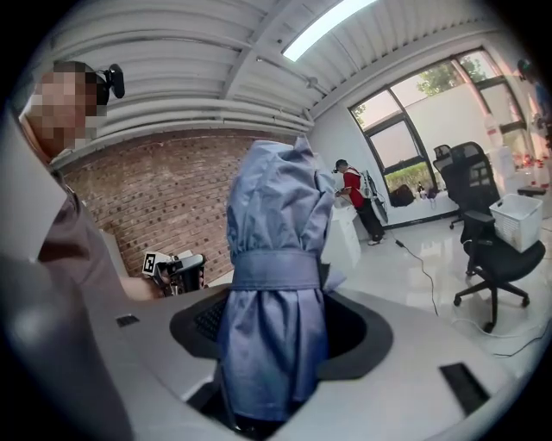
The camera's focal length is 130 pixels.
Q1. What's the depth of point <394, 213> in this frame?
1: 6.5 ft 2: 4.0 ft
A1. 1

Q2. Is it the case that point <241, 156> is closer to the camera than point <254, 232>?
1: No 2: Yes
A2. 1

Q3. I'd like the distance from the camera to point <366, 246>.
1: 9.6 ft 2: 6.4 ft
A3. 2

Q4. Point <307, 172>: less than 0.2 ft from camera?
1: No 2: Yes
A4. 1

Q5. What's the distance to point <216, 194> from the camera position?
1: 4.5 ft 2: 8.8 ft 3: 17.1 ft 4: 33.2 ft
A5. 1

